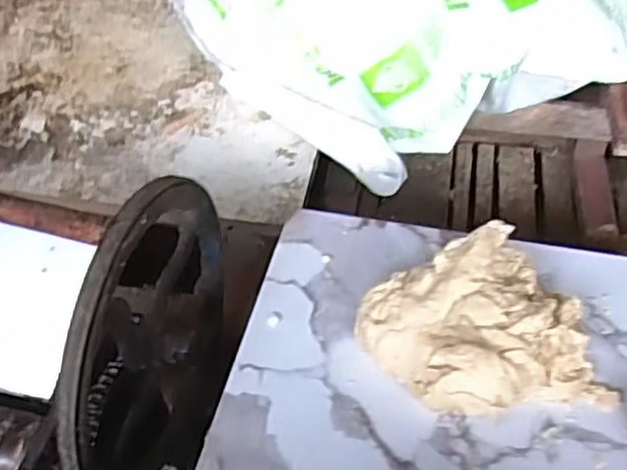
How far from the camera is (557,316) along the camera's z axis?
19.65 inches

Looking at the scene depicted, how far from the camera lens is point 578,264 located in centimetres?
57.0

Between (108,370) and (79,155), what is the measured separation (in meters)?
0.574

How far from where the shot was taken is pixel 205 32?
1029 millimetres

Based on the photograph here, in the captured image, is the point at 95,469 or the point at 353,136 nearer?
the point at 95,469

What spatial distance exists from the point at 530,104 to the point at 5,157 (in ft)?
2.602

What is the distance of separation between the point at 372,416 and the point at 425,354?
6.1 cm

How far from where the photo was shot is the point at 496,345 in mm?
467

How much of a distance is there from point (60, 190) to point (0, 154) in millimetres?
122

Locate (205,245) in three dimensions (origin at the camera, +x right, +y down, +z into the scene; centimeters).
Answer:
(-9.8, 1.1, 63.0)

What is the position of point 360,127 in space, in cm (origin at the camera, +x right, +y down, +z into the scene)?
(6.3, -14.2, 92.4)

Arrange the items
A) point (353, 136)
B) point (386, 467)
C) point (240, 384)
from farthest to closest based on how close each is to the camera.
1. point (353, 136)
2. point (240, 384)
3. point (386, 467)

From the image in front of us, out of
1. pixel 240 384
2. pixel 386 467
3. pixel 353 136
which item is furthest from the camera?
pixel 353 136

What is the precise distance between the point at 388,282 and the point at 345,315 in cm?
5.4

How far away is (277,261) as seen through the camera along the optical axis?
60.0 centimetres

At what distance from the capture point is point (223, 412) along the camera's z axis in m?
0.503

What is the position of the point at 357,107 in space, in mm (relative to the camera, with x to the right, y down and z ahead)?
(62, -173, 953)

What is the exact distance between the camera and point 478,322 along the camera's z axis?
478 mm

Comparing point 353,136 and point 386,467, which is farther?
point 353,136

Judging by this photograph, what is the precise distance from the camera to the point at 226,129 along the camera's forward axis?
3.423 feet

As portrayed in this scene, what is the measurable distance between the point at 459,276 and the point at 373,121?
471 mm

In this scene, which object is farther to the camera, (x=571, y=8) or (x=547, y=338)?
(x=571, y=8)

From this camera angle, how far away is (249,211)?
0.934 meters
